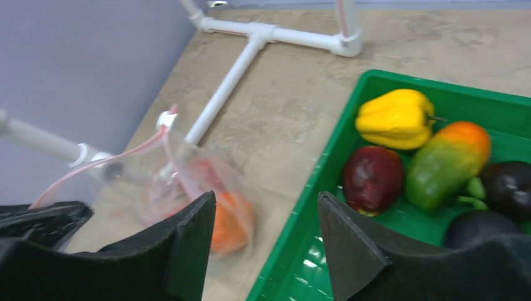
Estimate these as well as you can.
A guess about which side of the purple eggplant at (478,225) the yellow pepper at (395,119) is on turned out correct. Which side was guessed, right or left?
Answer: left
Which side should I shove the purple eggplant from, right or left, so it slides out of the frame across the closer side edge?
Answer: left
Suppose two grippers wait at opposite side edges of the image. Which one, left or right, has the shorter reach to the yellow pepper at (395,119)?
Answer: right
